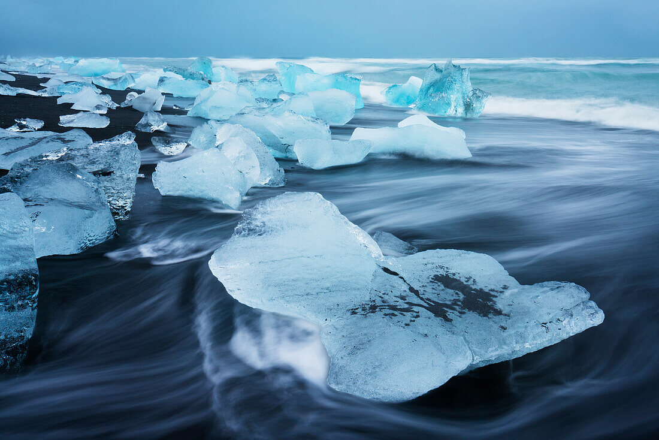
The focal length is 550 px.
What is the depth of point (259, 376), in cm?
176.3
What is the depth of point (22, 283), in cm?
180.5
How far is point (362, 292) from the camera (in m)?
1.937
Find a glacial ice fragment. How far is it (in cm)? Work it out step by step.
Position in the image: (389, 298)
Endpoints: (215, 252), (597, 324)
Size in pixels = √((597 - 215)² + (324 - 252)²) = 389 px
Actual size ≈ 135.0 cm
Depth = focal length · actual size / size in pixels = 550 · 135.0 / 389 = 190.9 cm
